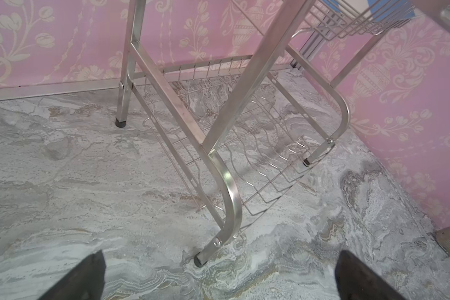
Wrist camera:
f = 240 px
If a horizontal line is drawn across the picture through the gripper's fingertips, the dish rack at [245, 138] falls above it.
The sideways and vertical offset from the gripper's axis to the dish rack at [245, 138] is 2.2 inches right and 5.9 inches down.
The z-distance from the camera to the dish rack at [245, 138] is 19.2 inches.
